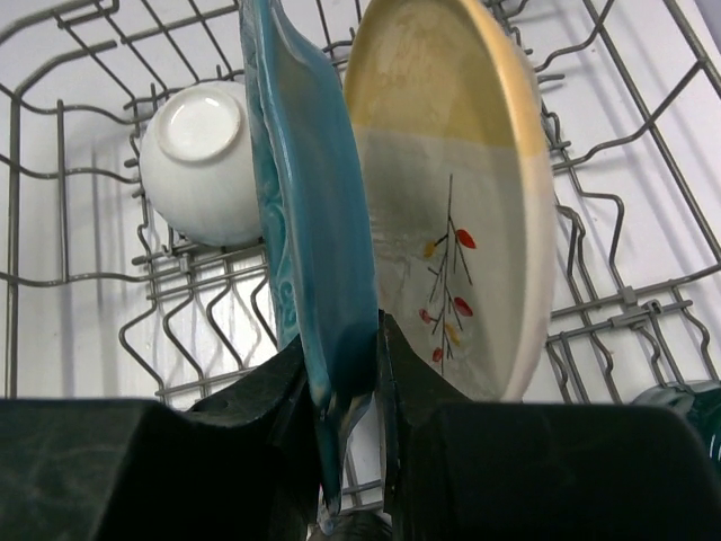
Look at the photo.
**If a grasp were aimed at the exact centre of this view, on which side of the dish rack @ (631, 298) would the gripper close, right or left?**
Left

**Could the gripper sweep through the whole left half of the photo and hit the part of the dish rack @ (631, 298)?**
No

